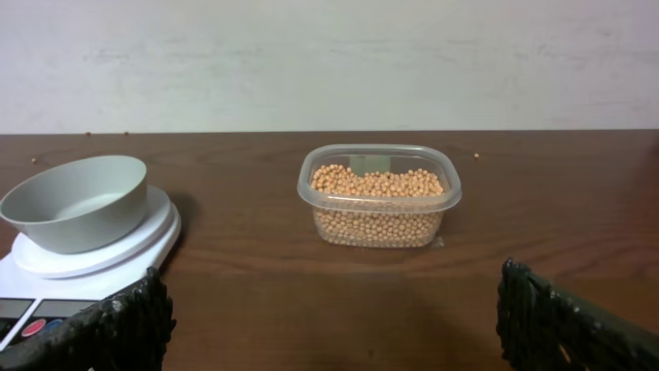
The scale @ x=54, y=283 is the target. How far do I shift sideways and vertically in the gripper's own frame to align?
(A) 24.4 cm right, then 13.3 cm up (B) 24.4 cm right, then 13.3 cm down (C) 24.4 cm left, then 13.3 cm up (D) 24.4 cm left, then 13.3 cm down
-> (D) 24.4 cm left, then 13.3 cm down
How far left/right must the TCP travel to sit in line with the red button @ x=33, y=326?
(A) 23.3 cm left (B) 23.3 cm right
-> (A) 23.3 cm left
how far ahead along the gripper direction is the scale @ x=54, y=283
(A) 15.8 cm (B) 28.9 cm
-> (A) 15.8 cm
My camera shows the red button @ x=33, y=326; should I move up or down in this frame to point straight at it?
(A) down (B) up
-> (A) down
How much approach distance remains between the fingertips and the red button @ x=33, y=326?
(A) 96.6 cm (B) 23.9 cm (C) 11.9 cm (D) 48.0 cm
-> (C) 11.9 cm
